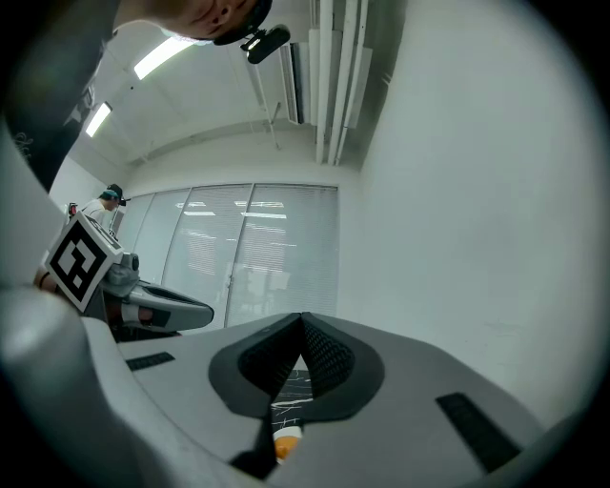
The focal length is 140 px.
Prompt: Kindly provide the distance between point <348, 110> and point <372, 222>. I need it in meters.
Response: 1.173 meters

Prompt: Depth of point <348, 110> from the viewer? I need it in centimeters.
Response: 111.8 centimeters

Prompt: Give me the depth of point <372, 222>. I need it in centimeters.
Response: 131.7 centimeters

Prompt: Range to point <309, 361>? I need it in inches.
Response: 3.2 inches

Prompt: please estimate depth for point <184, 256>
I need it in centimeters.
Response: 152.9 centimeters

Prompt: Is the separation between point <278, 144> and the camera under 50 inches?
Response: no

